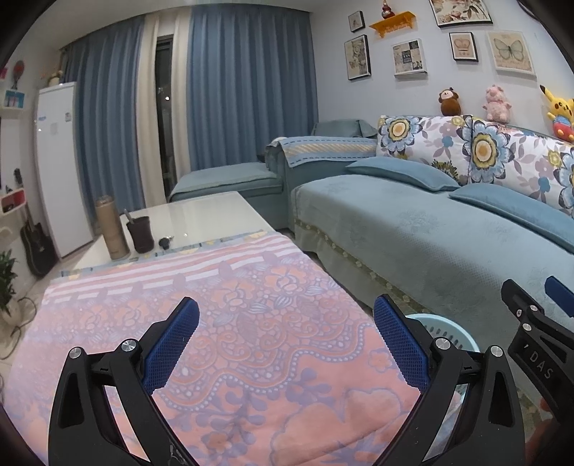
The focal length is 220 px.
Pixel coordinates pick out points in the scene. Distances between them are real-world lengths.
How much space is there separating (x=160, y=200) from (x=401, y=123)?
7.451 feet

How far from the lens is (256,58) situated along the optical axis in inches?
72.59

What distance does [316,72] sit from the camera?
2.106 meters

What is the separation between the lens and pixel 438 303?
18.67 inches

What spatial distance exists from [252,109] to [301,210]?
1565mm

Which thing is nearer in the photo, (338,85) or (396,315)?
(396,315)

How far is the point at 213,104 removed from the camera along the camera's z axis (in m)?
1.906

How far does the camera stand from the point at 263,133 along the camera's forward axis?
2209mm

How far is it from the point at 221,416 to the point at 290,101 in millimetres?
2664

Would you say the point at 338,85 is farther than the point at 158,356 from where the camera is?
Yes

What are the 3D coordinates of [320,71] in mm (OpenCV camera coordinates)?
(391, -1932, 2026)

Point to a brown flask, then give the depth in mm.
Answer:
(110, 229), 471 mm

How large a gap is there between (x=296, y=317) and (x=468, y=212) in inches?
26.94

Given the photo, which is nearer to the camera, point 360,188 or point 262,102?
point 360,188

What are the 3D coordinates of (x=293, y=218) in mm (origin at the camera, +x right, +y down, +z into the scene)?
(39, -110, 1296)

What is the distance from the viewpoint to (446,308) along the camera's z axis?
45.0 cm

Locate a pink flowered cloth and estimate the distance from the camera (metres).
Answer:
[230,323], 0.305 metres

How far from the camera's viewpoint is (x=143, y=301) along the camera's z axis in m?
0.344

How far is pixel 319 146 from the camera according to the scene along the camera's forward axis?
121.1cm
